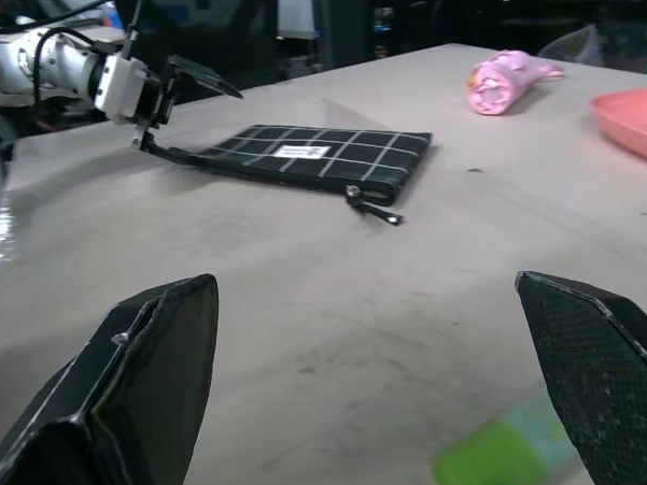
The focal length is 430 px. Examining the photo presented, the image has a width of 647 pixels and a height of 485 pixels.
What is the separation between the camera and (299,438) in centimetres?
17.8

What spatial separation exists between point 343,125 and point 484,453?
41.5 cm

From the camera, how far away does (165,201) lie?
0.386 m

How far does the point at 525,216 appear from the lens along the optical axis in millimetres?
307

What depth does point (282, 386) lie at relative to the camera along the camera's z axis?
7.92 inches

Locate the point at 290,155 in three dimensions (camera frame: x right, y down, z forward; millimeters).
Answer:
(-32, -83, 405)

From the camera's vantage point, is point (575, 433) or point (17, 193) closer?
point (575, 433)

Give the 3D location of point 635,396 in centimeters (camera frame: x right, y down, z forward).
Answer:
(4.8, 2.4, 6.5)

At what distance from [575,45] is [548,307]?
109.7 cm

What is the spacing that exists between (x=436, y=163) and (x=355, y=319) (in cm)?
21.7

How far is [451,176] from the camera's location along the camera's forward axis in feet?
1.218

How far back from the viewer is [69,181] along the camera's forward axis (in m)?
0.456

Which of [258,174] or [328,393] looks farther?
[258,174]

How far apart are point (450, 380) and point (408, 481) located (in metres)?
0.052

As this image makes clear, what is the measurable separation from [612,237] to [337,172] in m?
0.203

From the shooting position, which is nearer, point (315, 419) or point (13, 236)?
point (315, 419)

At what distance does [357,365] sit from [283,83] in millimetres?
622

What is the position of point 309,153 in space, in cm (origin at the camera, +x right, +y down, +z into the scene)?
(-1.3, -8.4, 40.1)

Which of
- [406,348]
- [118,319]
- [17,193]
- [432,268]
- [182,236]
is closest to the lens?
[118,319]

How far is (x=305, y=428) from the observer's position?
18.2cm

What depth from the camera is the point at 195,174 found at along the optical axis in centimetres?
43.1

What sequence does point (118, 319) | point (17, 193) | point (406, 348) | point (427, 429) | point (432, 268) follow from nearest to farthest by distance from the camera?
point (118, 319) < point (427, 429) < point (406, 348) < point (432, 268) < point (17, 193)

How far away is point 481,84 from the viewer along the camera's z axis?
481 mm
